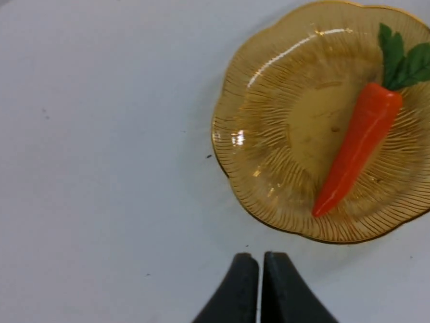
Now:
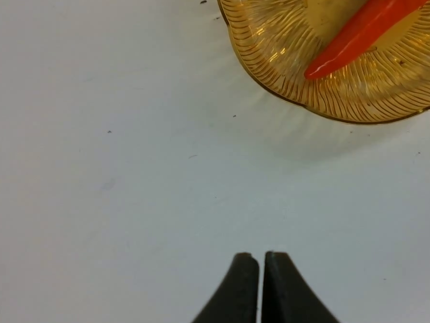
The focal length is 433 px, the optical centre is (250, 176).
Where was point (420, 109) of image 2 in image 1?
[400, 223]
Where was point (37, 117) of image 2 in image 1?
[89, 271]
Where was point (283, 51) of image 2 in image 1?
[278, 186]
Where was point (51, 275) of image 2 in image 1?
out of view
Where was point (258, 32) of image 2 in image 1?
[254, 175]
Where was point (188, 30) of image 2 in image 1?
[199, 180]
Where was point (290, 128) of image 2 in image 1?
[295, 249]
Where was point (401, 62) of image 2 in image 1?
[378, 180]
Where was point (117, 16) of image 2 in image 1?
[143, 178]
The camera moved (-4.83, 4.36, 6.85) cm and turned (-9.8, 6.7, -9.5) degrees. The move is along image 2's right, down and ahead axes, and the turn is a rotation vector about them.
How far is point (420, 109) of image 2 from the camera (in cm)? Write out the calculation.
Match in image 1: (400, 223)
Lens distortion: small
Without the rotation = (400, 223) rotated by (9.8, -6.7, 9.5) degrees = (341, 168)
Disparity in x = 341 - 420 = -79 px
Pixels from centre = 341 - 250 = 91 px
Depth = (focal length · move right - pixels from centre · move ahead) / disparity = (433 · (-4.83) - 91 · 6.85) / (-79) = (-2091.39 - 623.35) / (-79) = -2714.74 / (-79) = 34.4 cm
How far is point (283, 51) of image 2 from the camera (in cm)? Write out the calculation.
Match in image 1: (278, 186)
Lens distortion: small
Without the rotation = (278, 186) rotated by (9.8, -6.7, 9.5) degrees = (232, 112)
Disparity in y = 112 - 51 = 61 px
Pixels from centre = 112 - 176 = -64 px
Depth = (focal length · move down - pixels from centre · move ahead) / disparity = (433 · 4.36 - (-64) · 6.85) / 61 = (1887.88 - (-438.4)) / 61 = 2326.28 / 61 = 38.1 cm
